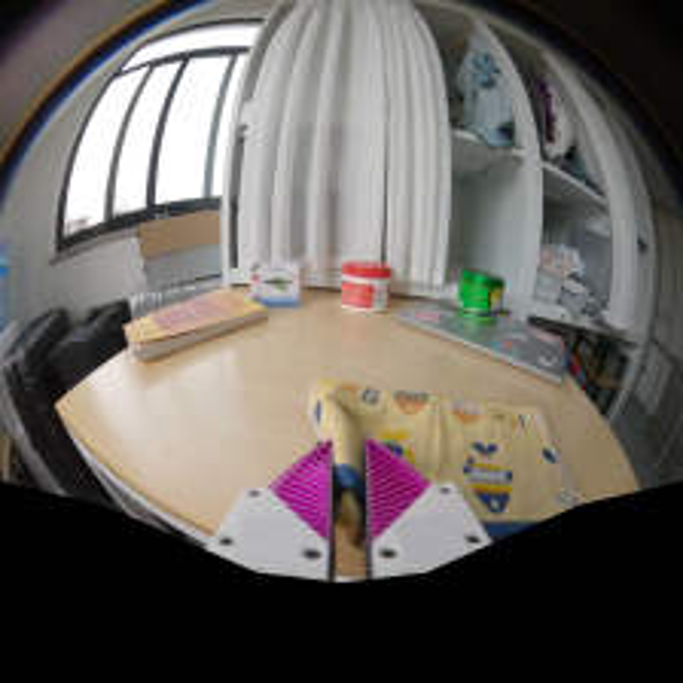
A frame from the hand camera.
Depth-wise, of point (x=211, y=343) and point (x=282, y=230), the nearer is point (x=211, y=343).
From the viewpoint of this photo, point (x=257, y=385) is twenty-eight centimetres away.
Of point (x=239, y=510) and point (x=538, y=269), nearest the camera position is point (x=239, y=510).
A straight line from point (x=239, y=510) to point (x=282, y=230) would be fifty-six centimetres long.
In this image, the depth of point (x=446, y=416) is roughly twenty-three centimetres.
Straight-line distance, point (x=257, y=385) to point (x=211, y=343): fourteen centimetres.
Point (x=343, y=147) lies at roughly fifty centimetres from the camera.
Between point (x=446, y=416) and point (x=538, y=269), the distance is fifty-nine centimetres.
